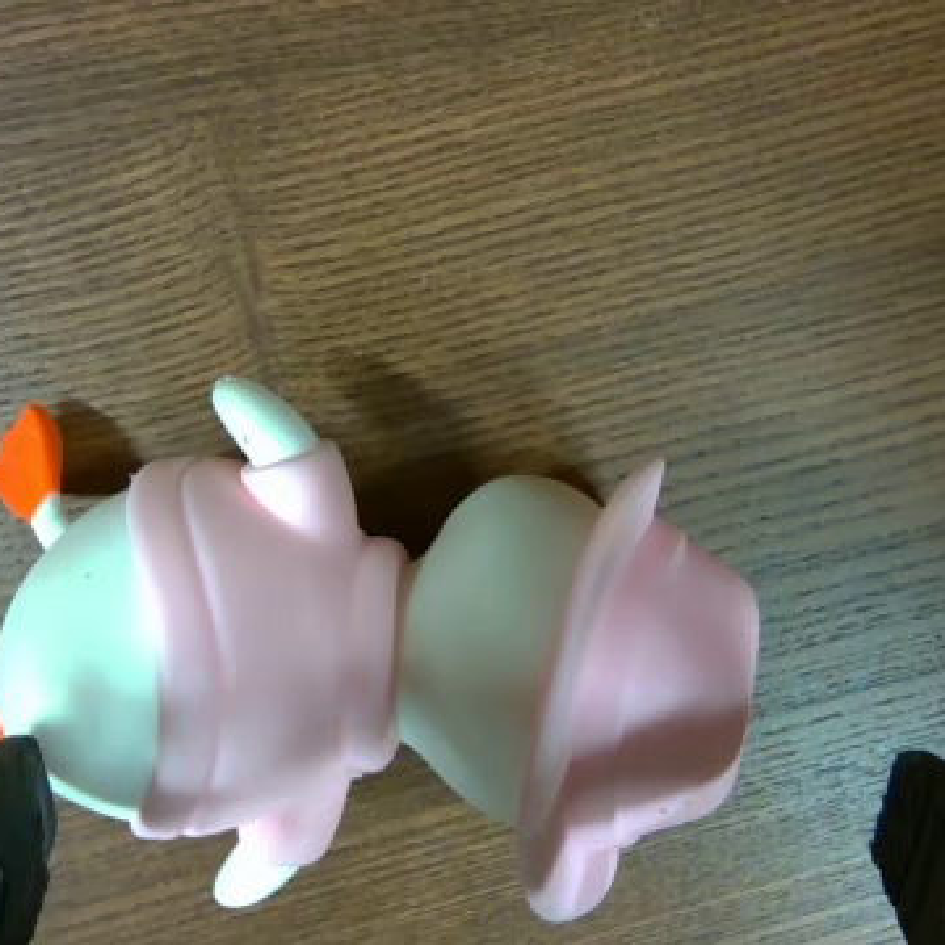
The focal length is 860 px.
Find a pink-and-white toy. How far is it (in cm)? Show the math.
Location: (234, 644)
Edge pixels: (3, 630), (751, 666)
Apparent size = sqrt((751 - 3)^2 + (666 - 630)^2) = 749 px
Actual size: about 9.9 cm
Depth = focal length * actual size / apparent size = 860 * 9.9 / 749 = 11.4 cm
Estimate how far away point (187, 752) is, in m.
0.11
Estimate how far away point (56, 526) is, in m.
0.13
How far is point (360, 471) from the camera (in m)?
0.15
